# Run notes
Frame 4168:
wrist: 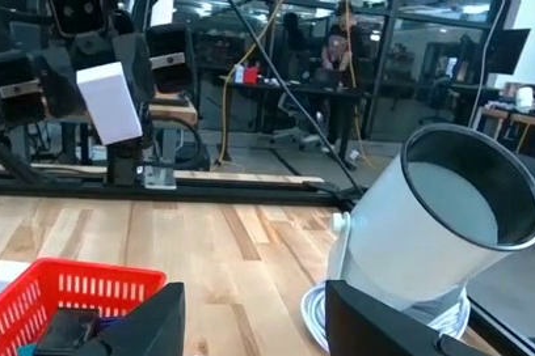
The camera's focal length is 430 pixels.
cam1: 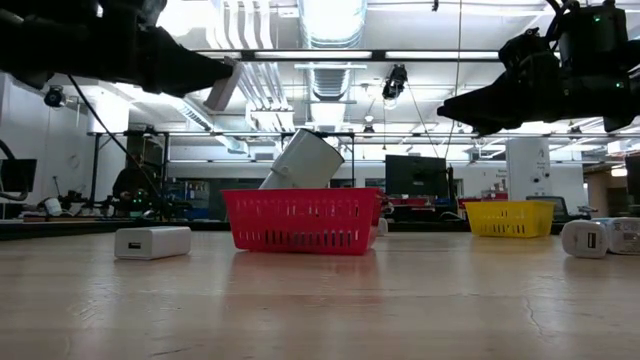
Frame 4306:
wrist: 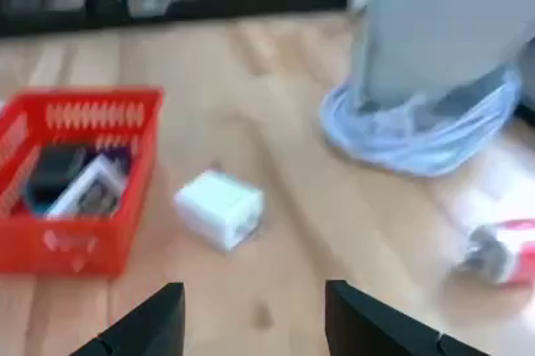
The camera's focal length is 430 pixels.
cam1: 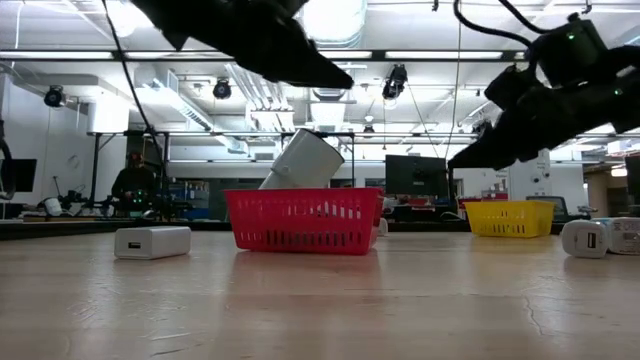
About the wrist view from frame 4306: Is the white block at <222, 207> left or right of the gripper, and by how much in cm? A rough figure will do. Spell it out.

Left by one centimetre

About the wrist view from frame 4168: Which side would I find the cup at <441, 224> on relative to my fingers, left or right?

Right

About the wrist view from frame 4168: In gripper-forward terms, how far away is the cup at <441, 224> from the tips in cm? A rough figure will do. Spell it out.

Seventeen centimetres

